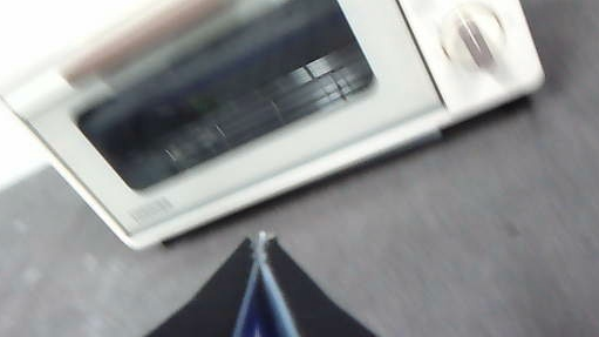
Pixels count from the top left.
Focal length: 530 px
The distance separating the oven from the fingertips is 25.8cm.
